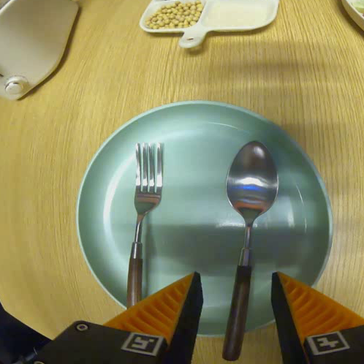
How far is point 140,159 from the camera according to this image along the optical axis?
0.705 feet

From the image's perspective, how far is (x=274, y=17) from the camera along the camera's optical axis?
0.588 ft

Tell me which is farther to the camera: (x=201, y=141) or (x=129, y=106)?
(x=129, y=106)

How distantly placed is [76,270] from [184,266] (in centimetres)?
14.6

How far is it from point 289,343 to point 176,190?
0.531 feet

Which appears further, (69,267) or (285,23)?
(69,267)

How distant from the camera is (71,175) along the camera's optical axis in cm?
26.0

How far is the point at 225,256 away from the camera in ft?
0.63

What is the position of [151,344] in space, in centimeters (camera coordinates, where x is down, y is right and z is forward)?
(6.6, -1.6, 6.7)

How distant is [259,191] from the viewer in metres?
0.17

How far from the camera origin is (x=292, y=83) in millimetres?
188

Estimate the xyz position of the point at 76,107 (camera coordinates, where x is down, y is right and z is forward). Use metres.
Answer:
(-0.103, -0.138, 0.269)

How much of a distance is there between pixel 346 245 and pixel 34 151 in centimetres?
39.1

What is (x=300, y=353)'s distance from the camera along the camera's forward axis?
0.06 metres

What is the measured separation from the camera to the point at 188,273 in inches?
7.92

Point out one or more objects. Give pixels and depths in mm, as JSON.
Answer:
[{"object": "fork", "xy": [148, 198], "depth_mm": 212}, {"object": "spoon", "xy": [247, 222], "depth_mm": 181}, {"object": "plate", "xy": [107, 200], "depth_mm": 221}]

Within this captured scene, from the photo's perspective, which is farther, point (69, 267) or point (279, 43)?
point (69, 267)

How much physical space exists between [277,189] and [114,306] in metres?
0.23
